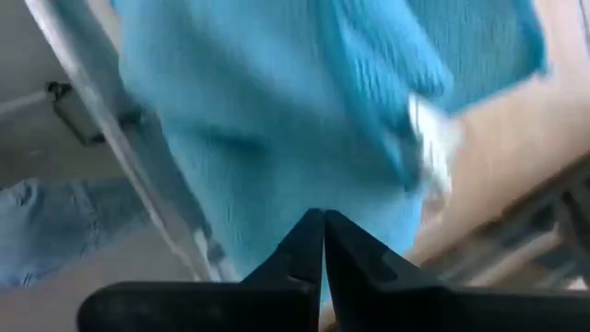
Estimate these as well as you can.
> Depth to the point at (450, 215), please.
The point at (450, 215) sits about 9.0in away.
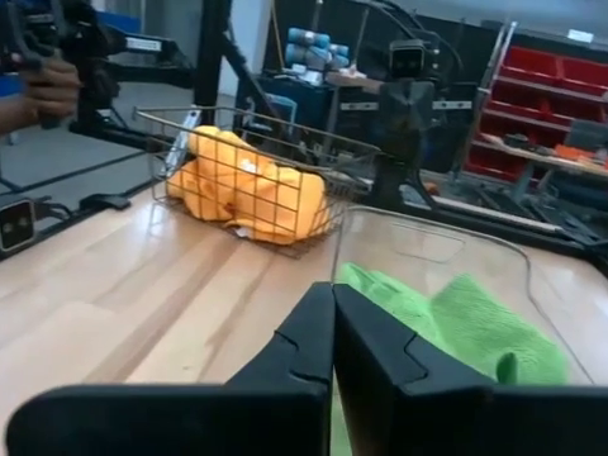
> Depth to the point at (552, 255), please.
The point at (552, 255) sits about 27.3in away.
